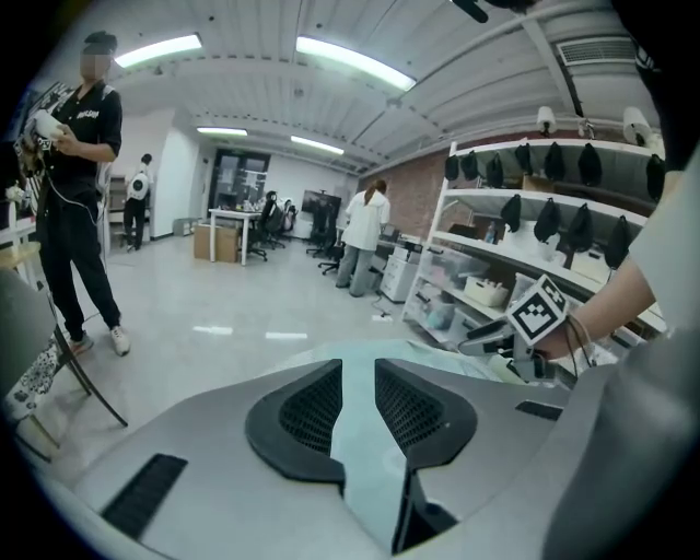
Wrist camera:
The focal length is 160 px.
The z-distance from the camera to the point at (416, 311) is 154 cm.
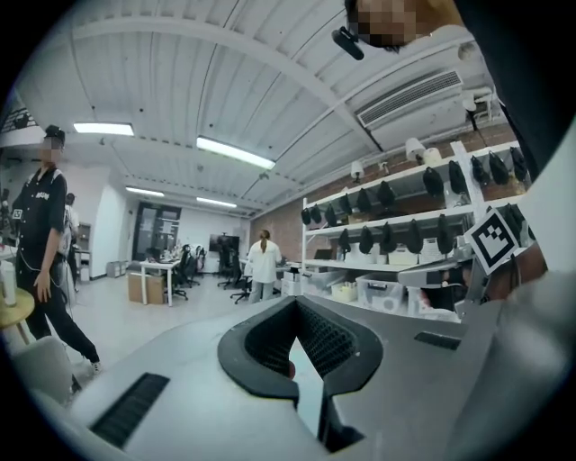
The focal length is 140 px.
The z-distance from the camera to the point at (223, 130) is 167 cm.
